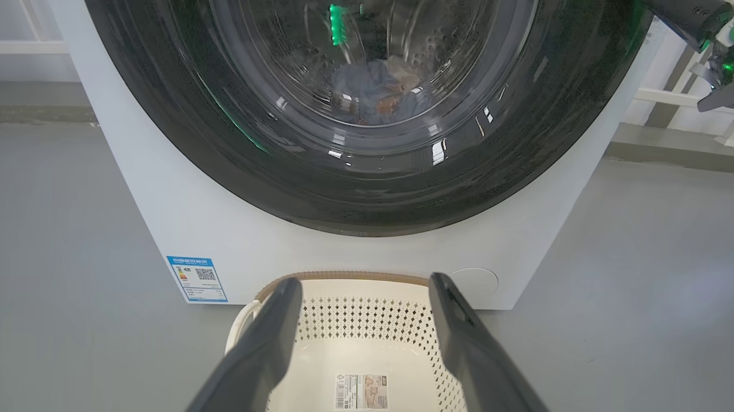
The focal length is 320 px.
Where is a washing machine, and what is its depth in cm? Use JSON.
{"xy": [269, 90], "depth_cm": 33.4}
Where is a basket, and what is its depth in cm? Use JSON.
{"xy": [365, 353], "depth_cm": 50.5}
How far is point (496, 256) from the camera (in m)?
0.480
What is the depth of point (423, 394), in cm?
45.9
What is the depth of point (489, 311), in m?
0.586
